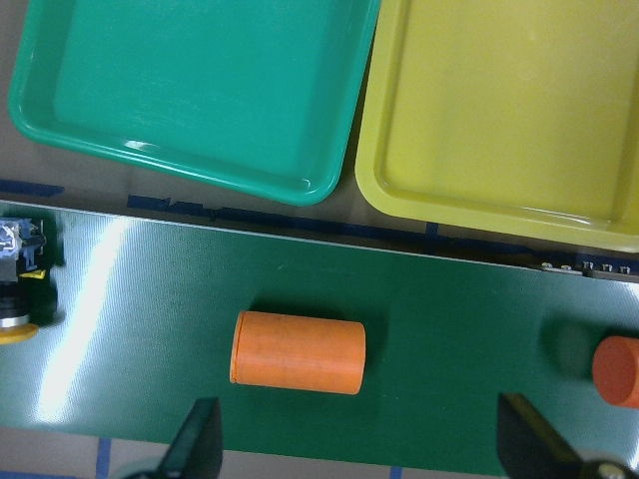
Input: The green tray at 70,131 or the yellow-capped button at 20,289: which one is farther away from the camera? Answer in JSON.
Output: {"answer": "green tray"}
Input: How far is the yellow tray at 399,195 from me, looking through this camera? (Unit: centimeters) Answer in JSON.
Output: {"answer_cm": 36.3}
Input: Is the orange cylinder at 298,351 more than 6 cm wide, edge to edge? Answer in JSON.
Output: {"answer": false}
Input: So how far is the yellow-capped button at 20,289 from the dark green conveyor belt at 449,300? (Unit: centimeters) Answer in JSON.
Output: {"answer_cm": 28.1}
